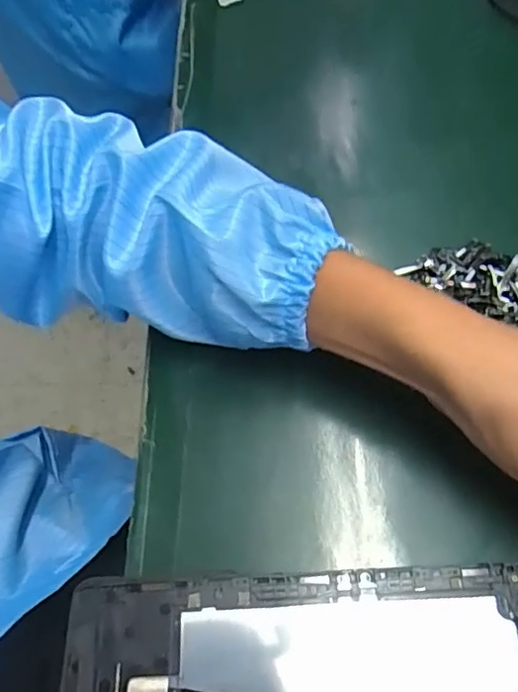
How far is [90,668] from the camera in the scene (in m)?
0.219

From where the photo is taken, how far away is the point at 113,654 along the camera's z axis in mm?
222

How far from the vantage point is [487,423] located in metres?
0.216

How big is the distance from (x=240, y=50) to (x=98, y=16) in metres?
0.246

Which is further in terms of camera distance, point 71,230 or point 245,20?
point 245,20

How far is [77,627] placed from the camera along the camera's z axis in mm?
226

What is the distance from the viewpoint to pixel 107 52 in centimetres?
68.7

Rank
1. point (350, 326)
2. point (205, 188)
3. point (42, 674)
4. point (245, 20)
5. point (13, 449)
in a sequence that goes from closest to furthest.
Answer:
1. point (350, 326)
2. point (205, 188)
3. point (42, 674)
4. point (13, 449)
5. point (245, 20)

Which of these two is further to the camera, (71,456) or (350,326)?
(71,456)

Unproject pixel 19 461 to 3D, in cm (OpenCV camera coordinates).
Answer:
(-15.2, 7.6, 37.9)

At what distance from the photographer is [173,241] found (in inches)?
10.65

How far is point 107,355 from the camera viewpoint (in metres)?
1.191

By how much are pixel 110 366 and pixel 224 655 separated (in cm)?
98.3

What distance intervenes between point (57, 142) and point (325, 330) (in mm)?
153

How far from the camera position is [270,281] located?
0.839ft

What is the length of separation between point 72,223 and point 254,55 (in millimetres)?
297

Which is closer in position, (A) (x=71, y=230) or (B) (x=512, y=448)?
(B) (x=512, y=448)

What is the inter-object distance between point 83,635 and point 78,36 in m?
0.648

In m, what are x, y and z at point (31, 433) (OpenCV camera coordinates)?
(-0.170, 0.068, 0.447)

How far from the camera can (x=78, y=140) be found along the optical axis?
287 mm

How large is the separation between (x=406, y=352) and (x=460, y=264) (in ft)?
0.398

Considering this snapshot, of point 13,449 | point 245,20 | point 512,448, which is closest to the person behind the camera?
point 512,448

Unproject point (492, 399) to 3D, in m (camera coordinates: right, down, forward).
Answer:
(0.090, 0.021, 0.212)
